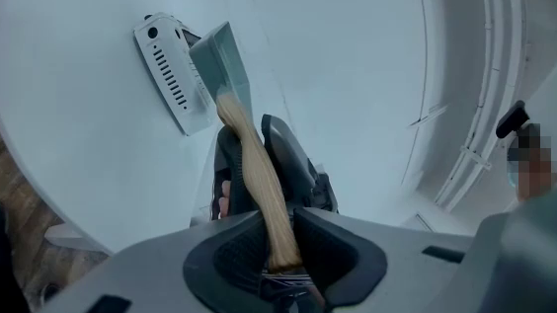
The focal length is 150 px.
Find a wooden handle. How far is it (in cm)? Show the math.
Position in the image: (259, 172)
Edge pixels: (246, 185), (276, 175)
Size in pixels = √((276 − 246)² + (185 − 175)²) = 32 px
Actual size ≈ 2.3 cm
Distance = focal length × actual size / size in pixels = 150 × 2.3 / 32 = 10.8 cm
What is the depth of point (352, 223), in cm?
7.5
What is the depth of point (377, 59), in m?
0.663
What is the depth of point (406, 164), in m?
1.194
